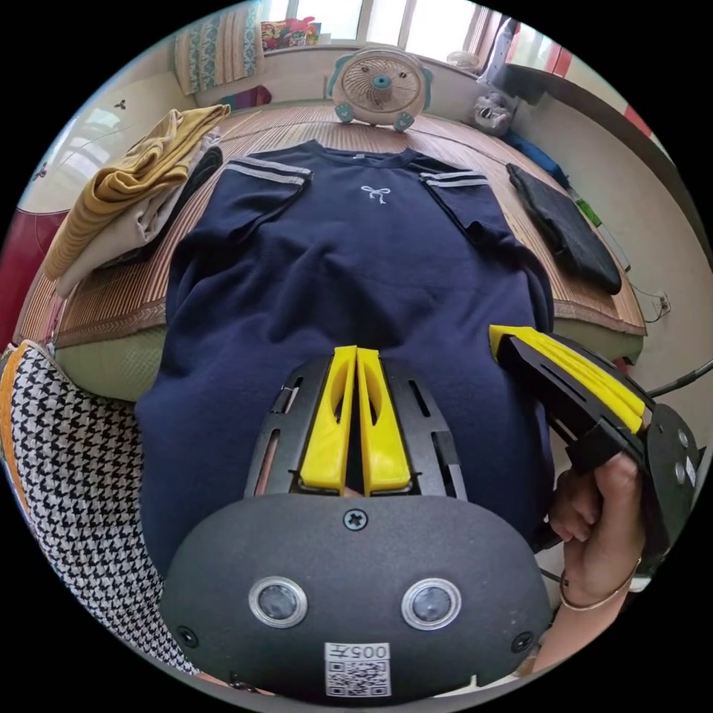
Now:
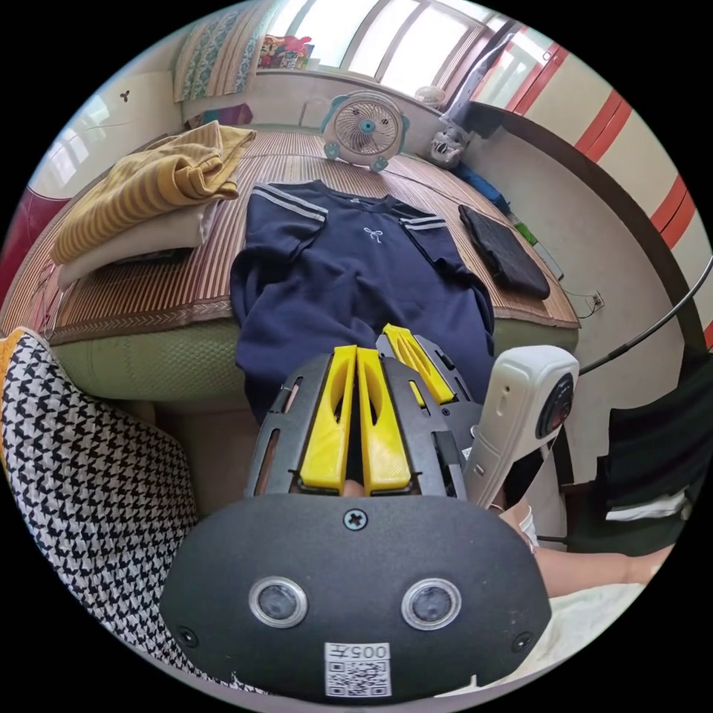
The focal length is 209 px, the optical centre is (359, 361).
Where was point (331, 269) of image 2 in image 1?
[291, 247]
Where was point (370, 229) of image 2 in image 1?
[372, 187]
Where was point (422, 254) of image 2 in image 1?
[450, 217]
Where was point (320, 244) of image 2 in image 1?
[292, 214]
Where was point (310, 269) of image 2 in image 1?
[261, 250]
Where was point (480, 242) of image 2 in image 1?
[536, 208]
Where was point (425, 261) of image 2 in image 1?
[453, 227]
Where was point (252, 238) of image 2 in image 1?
[200, 221]
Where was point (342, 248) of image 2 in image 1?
[321, 215]
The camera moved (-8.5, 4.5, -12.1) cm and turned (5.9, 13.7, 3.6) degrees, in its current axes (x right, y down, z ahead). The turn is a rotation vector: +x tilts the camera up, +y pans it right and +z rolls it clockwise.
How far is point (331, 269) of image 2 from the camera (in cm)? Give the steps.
Same point in image 1: (291, 247)
Lens distortion: too large to triangulate
Depth ≈ 31.2 cm
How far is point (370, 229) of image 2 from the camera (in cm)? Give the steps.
Same point in image 1: (372, 187)
Lens distortion: too large to triangulate
Depth ≈ 40.2 cm
